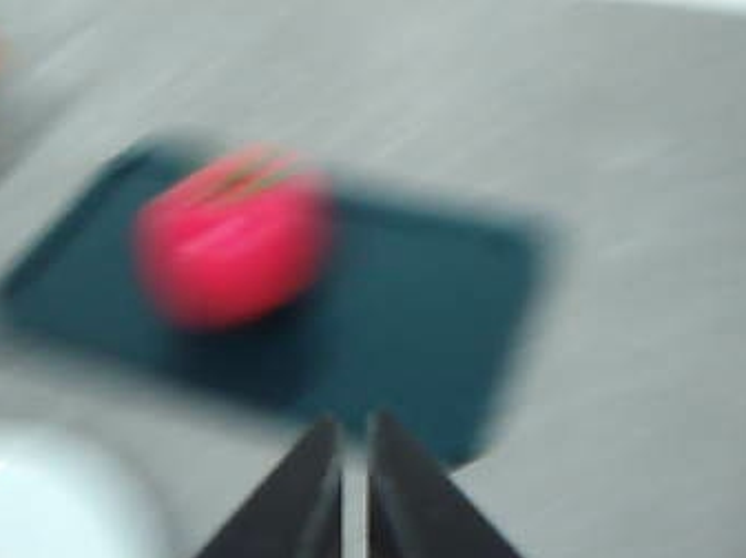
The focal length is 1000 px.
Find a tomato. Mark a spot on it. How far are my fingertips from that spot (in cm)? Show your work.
Where the fingertips would meet: pixel (357, 447), depth ≈ 12.3 cm
Tomato: pixel (231, 242), depth ≈ 44.9 cm
Forward = object depth - fingertip depth = 44.9 - 12.3 = 32.6 cm
Right of the fingertips ≈ -5.4 cm
Down from the fingertips ≈ -1.4 cm
Straight-line distance = sqrt(forward^2 + right^2 + down^2) = sqrt(32.6^2 + (-5.4)^2 + (-1.4)^2) = 33.1 cm
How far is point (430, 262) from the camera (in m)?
0.522
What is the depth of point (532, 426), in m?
0.444
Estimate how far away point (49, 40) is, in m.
0.717
